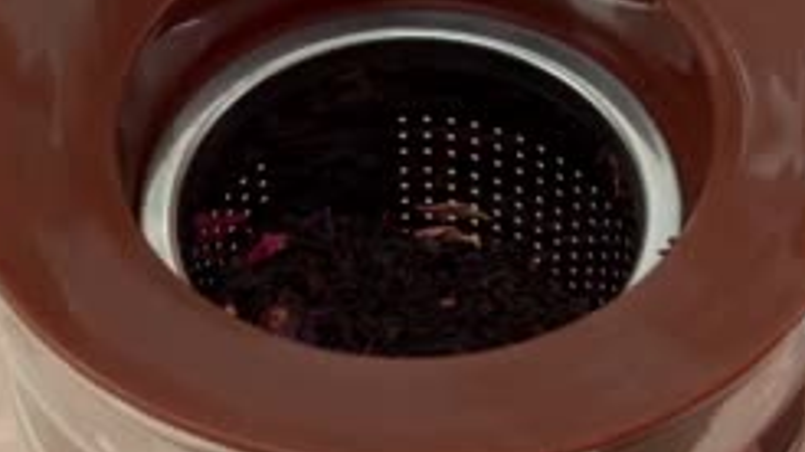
the metal mesh strainer at (420, 152) z-depth	48.3 centimeters
